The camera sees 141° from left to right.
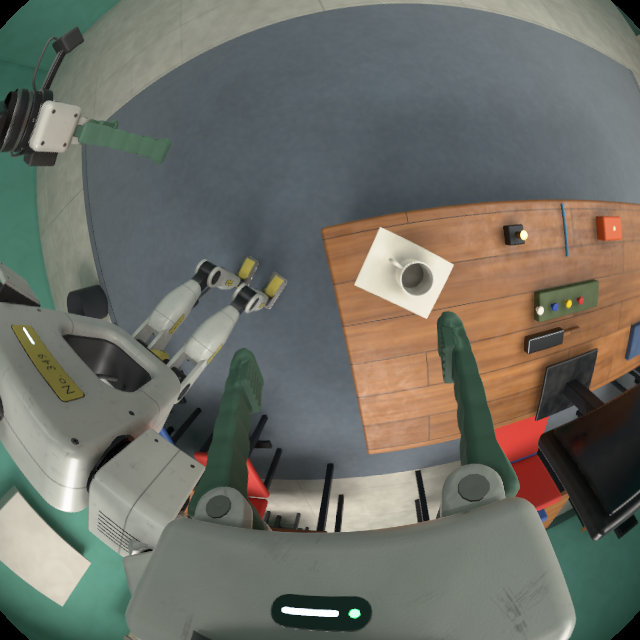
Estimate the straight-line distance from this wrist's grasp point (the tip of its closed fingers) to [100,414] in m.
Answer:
0.402

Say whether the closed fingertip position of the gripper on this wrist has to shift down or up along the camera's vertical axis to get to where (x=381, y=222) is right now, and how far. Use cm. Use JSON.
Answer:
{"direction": "up", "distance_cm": 28.8}

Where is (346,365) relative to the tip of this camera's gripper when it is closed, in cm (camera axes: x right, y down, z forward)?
(14.9, 26.5, 144.6)

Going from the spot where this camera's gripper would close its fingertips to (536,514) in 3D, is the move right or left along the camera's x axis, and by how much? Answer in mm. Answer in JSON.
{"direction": "right", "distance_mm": 30}

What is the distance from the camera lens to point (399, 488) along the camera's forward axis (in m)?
1.969

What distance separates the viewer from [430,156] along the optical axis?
1.163 metres

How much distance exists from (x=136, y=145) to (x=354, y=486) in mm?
2547

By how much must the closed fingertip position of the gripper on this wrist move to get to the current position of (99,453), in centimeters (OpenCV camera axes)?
(-32.3, 16.4, 6.0)

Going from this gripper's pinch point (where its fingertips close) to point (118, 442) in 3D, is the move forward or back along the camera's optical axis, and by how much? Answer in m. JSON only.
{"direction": "forward", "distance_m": 0.102}

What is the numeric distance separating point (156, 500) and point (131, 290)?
79.02 inches

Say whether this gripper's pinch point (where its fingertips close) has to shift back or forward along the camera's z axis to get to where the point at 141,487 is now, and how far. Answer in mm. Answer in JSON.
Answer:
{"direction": "forward", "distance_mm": 46}

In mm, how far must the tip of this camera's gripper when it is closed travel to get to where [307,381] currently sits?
1573

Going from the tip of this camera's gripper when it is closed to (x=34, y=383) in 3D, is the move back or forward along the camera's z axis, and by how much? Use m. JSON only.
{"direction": "forward", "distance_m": 0.033}

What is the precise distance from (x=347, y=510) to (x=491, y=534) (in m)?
2.874

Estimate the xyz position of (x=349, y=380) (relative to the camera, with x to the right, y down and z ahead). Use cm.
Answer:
(19.1, 39.2, 165.2)

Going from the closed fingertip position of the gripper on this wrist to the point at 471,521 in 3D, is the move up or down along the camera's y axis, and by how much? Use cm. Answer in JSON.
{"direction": "down", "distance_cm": 2.1}

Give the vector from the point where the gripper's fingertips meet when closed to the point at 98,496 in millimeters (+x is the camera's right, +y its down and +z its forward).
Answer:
(-283, 190, 4)

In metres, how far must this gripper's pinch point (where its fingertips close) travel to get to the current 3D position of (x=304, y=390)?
1.618

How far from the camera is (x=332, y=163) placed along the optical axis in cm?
125.6

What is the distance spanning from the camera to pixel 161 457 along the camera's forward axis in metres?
0.289
